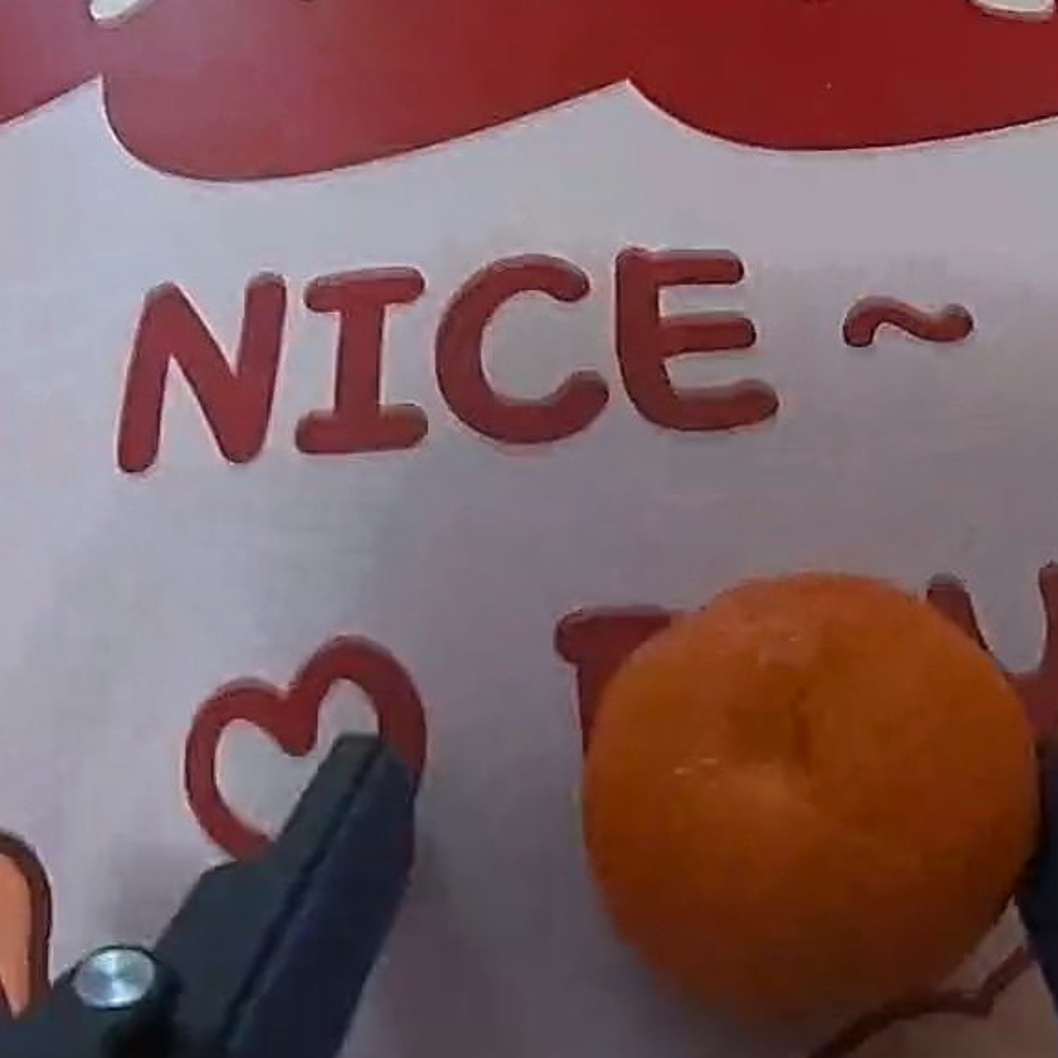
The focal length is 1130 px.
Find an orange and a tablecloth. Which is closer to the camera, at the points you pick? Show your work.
Orange: pixel (810, 792), depth ≈ 9.4 cm
Tablecloth: pixel (518, 517), depth ≈ 14.4 cm
Compare the depths: 9.4 < 14.4
Closer: orange
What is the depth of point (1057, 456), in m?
0.159
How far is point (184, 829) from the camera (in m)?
0.118
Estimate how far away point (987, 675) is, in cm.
10.4
